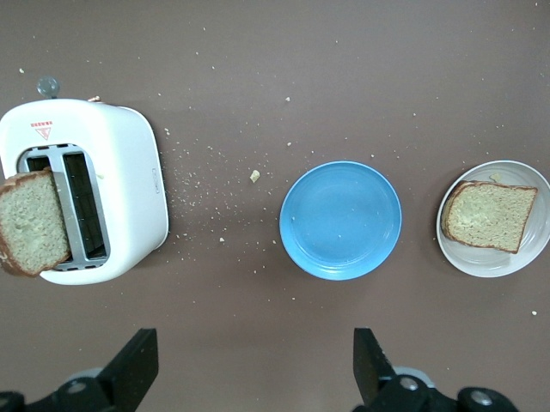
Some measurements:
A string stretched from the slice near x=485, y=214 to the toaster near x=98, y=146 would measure 22.7 inches.
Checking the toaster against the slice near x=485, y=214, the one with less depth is the toaster.
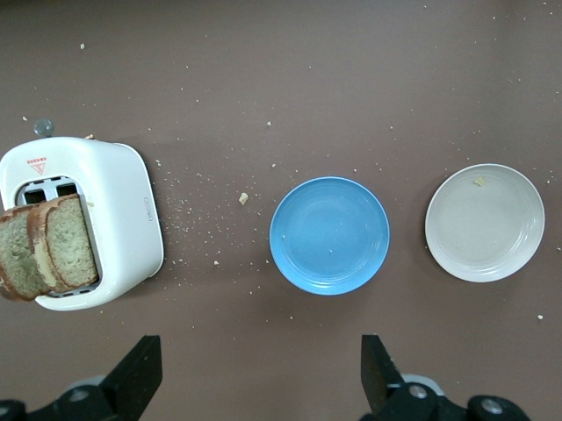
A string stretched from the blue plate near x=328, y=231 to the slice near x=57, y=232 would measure 15.1 inches.
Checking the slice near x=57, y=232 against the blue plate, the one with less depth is the slice.
